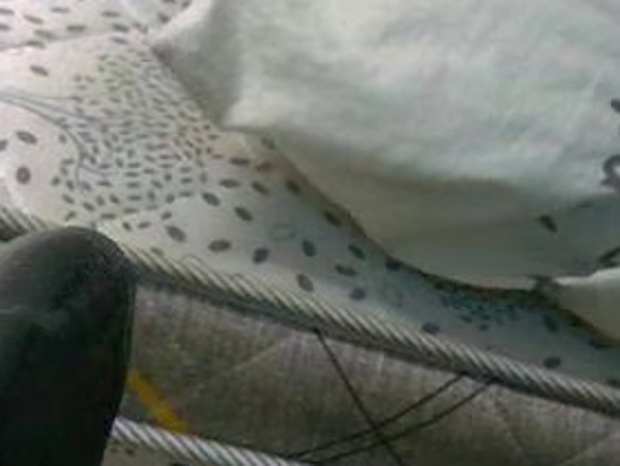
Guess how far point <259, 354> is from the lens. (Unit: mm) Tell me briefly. 347 mm or so.
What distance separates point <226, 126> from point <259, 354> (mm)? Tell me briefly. Roughly 87 mm in a straight line.
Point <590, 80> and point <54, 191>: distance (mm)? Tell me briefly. 204 mm
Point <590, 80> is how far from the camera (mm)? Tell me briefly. Looks like 313 mm.
